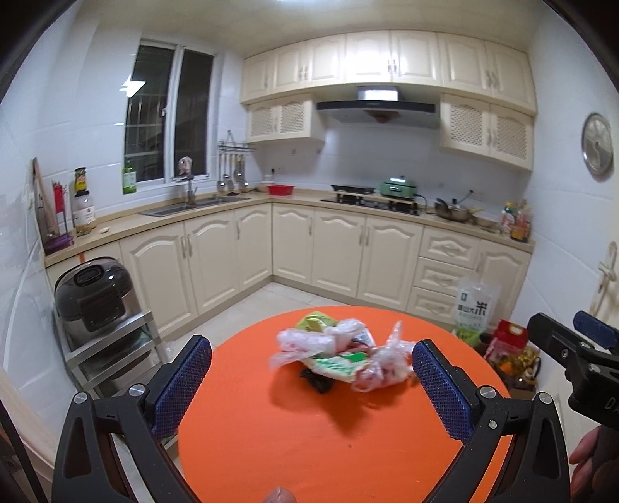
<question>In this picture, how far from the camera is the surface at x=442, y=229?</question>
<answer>1.180 metres</answer>
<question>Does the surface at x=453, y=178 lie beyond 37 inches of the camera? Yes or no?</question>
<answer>yes</answer>
